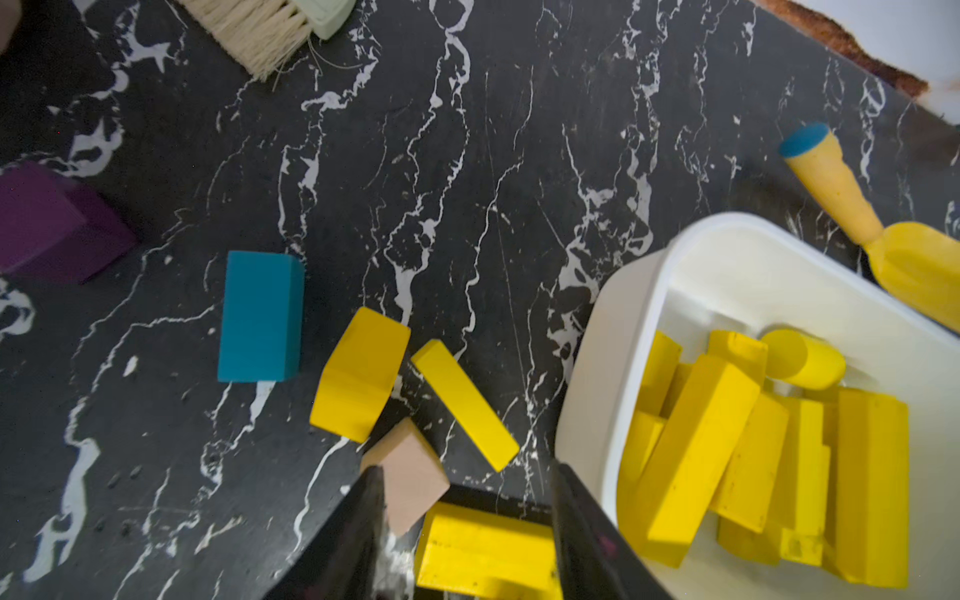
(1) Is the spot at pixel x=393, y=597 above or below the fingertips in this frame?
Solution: below
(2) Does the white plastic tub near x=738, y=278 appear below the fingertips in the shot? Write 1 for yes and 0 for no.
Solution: 0
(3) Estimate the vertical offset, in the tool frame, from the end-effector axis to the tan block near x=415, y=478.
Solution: 41 mm down
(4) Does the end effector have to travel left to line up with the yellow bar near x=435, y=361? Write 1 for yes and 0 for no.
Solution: 1
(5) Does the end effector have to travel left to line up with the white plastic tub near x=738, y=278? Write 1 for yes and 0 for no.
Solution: 0
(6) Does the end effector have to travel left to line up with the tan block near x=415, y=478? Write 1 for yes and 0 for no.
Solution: 1
